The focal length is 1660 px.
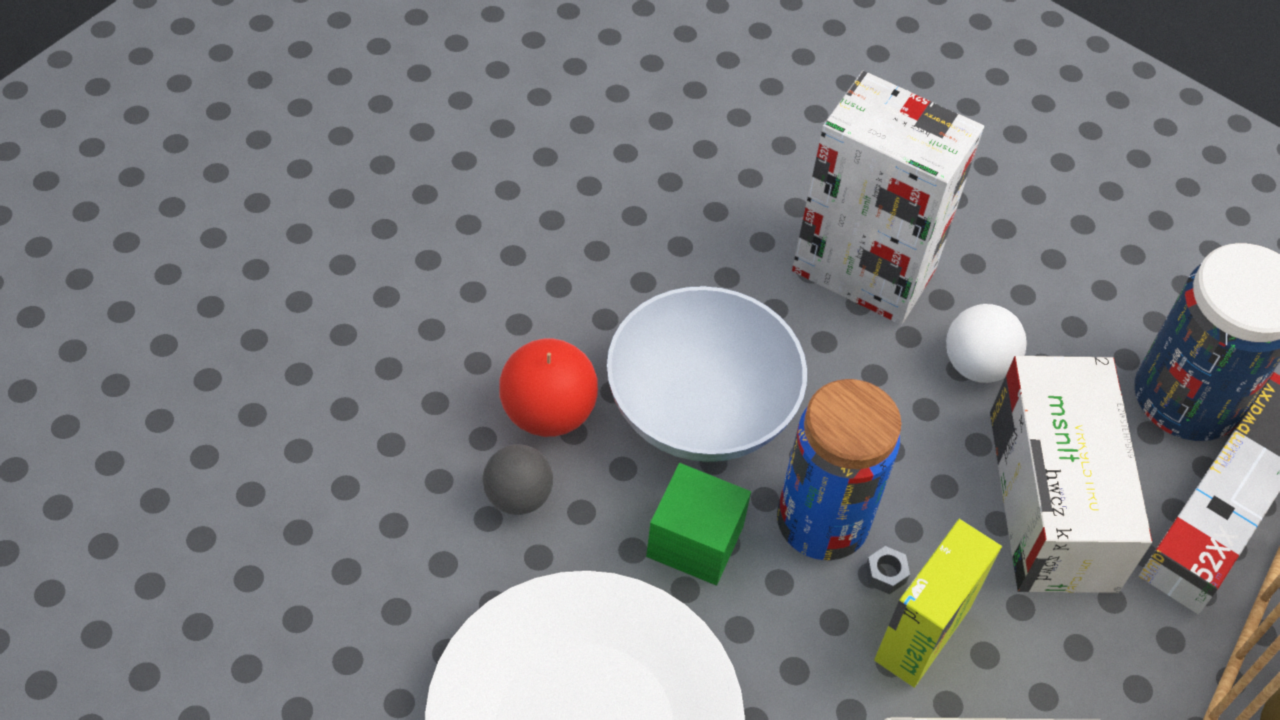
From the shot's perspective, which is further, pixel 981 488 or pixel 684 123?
pixel 684 123

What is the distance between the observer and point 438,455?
3.799 ft

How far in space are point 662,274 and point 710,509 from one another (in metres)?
0.234

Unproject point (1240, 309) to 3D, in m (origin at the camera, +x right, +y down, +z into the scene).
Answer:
(0.394, -0.033, 1.090)

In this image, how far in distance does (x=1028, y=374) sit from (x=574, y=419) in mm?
311

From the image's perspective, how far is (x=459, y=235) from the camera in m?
1.266

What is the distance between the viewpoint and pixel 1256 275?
110.7 cm

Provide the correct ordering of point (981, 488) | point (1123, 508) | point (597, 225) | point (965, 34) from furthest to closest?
point (965, 34), point (597, 225), point (981, 488), point (1123, 508)

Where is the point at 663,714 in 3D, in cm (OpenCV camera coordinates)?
(1.5, 22.5, 105.7)

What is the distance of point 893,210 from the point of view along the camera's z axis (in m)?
1.152

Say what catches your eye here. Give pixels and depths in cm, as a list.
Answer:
- bowl (706, 373): 120.3 cm
- jar (838, 469): 102.9 cm

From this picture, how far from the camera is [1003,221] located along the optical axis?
1.303 metres

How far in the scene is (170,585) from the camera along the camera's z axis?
1.092 m

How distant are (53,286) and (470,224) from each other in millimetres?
309

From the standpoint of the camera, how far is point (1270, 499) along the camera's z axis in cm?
112.8

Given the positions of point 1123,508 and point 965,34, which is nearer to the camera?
point 1123,508

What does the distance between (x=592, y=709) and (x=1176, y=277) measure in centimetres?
57.4

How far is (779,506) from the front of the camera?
1127mm
